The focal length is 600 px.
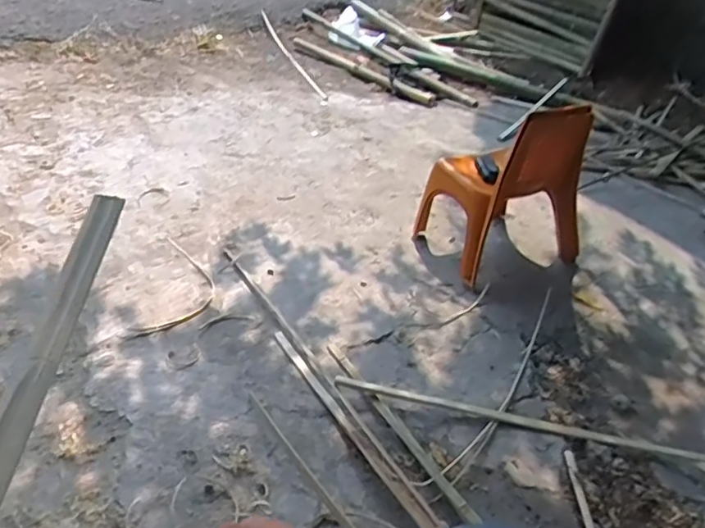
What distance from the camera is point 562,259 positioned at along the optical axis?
1849mm

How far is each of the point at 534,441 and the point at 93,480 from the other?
784 millimetres

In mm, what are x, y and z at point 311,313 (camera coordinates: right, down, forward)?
(-97, 117, 1423)

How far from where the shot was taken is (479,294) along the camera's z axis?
60.95 inches

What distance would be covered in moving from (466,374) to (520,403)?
0.12 meters

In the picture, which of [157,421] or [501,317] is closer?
[157,421]

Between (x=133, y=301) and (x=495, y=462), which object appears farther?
(x=133, y=301)

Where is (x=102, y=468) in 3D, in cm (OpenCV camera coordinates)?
(-41.2, 33.7, 99.6)

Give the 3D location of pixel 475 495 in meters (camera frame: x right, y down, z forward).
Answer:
(0.209, 0.396, 1.034)

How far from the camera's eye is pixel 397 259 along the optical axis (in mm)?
1694

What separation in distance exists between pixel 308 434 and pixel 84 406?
408mm

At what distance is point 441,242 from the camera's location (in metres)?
1.83

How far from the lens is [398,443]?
1.09 m

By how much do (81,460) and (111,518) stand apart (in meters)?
0.13

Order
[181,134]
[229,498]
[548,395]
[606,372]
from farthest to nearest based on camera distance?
1. [181,134]
2. [606,372]
3. [548,395]
4. [229,498]

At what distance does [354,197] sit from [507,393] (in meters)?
0.95

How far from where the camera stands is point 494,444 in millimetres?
1118

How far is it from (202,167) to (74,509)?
1347 millimetres

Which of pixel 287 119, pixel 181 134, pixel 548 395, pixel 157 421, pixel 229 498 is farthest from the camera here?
pixel 287 119

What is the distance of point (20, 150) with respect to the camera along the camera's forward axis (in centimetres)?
206.3

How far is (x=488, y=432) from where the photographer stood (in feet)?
3.77

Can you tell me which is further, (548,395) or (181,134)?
(181,134)

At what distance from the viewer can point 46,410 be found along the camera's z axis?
1.06 metres
